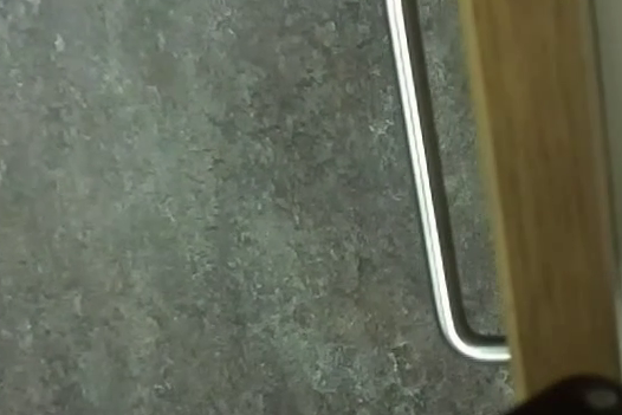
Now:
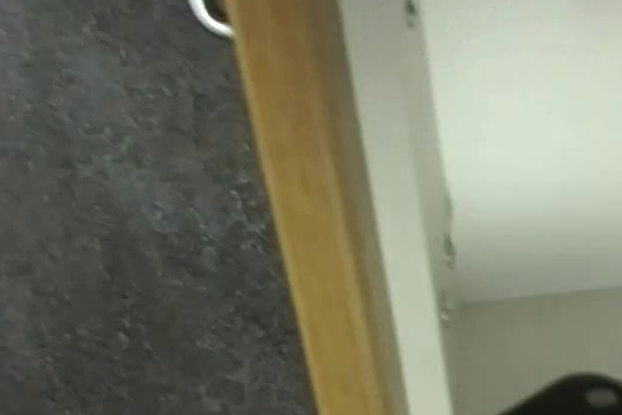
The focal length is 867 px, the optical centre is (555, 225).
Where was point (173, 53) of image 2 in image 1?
[340, 218]
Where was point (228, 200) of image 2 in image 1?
[385, 362]
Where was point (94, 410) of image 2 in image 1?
out of view
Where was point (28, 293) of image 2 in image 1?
out of view
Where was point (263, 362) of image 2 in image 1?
out of view
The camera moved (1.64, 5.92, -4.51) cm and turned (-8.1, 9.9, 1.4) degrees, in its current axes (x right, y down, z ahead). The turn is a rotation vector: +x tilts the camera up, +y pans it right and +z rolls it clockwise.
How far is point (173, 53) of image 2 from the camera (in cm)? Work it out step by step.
Match in image 1: (340, 218)
Lens distortion: small
With the camera's turn undone = (340, 218) rotated by (8.1, -9.9, -1.4) degrees = (167, 98)
Disparity in y = 98 − 53 = 45 px
Pixels from centre = 98 − 225 = -127 px
Depth = (focal length × move down − pixels from centre × move ahead) ÷ disparity = (867 × 5.92 − (-127) × (-4.51)) ÷ 45 = (5132.64 − 572.77) ÷ 45 = 4559.87 ÷ 45 = 101.3 cm
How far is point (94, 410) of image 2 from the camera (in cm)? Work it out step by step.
Match in image 1: out of view, so can't triangulate
Depth ≈ 123.9 cm
